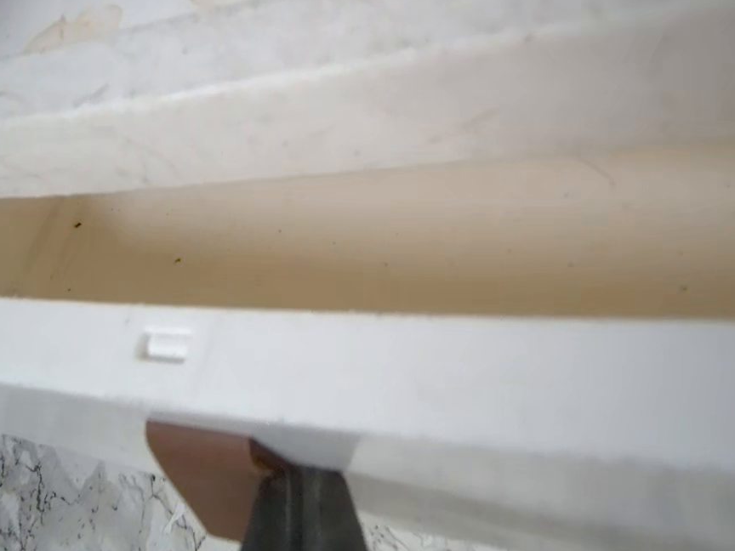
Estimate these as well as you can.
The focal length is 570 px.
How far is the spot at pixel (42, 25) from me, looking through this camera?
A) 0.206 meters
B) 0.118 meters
B)
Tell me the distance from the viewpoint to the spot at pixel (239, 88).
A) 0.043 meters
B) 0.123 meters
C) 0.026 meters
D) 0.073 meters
D)
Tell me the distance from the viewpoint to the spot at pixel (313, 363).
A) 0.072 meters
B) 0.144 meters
A)
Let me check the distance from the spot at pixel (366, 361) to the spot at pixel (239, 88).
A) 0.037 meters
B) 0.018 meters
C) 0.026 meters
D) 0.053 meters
A)
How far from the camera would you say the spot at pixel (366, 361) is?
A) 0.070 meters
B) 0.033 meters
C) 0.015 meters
A)
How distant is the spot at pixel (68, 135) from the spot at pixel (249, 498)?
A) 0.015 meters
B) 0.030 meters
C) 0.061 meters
C)
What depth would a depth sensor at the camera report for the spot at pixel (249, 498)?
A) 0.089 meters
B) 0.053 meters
A)
